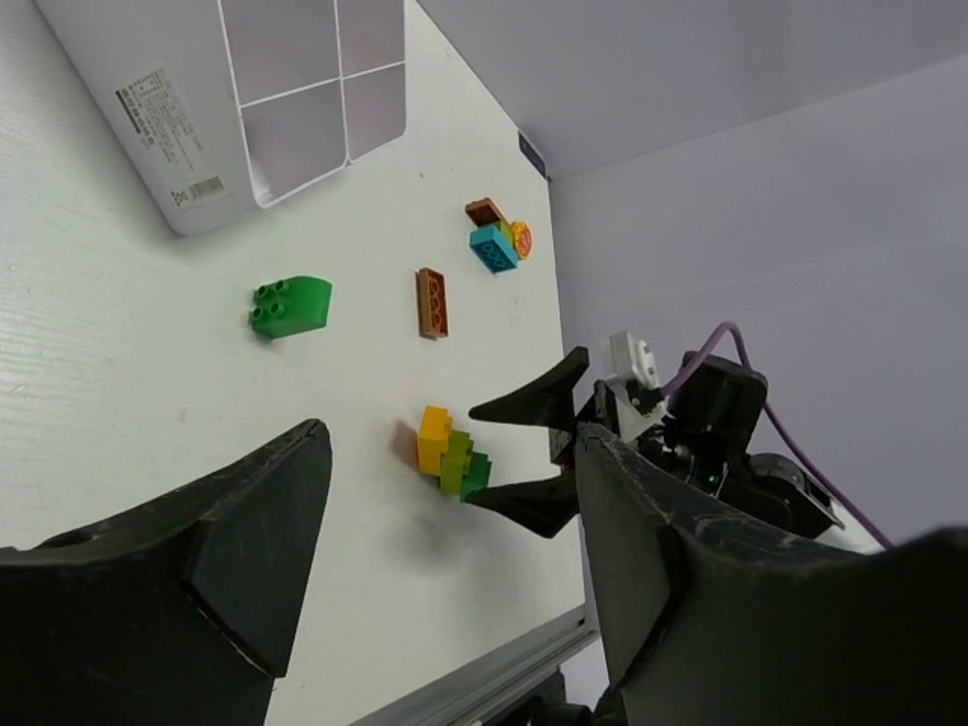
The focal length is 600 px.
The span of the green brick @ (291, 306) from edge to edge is thirty-five millimetres.
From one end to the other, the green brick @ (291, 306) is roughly fifty-four millimetres.
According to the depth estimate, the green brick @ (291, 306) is three hundred seventy-eight millimetres from the camera.
